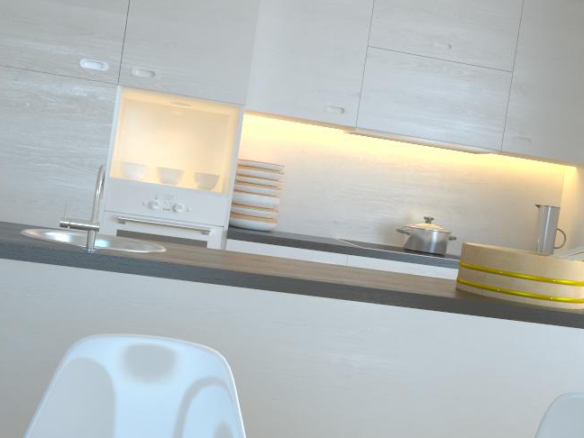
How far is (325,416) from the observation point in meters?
2.06

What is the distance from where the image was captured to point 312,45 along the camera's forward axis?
158 inches

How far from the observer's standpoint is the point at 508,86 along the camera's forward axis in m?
4.23

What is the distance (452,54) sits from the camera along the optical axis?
4159mm

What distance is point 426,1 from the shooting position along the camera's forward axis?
4117 mm

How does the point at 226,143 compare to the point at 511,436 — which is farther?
the point at 226,143

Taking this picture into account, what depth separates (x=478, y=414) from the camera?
7.00ft

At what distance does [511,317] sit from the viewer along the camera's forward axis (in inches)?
84.1

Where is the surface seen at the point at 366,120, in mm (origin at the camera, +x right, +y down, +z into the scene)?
(381, -506, 4092)

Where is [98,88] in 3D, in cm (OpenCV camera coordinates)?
(-89, -60, 364)

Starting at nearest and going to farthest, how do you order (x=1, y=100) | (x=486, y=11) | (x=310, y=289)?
(x=310, y=289) → (x=1, y=100) → (x=486, y=11)

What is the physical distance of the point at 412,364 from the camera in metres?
2.09

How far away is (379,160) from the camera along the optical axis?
452 centimetres

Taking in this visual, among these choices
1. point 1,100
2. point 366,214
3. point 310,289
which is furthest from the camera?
point 366,214

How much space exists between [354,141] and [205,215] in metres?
1.12

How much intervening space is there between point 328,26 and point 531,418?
8.02 ft

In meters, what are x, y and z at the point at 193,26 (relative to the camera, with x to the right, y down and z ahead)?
(-0.46, -0.90, 3.71)

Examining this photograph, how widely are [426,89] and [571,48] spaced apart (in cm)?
84

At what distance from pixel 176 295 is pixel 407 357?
624 mm

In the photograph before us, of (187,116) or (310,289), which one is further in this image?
(187,116)

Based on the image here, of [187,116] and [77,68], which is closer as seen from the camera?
[77,68]

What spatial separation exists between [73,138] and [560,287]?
2301 millimetres

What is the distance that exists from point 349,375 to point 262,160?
2.46m
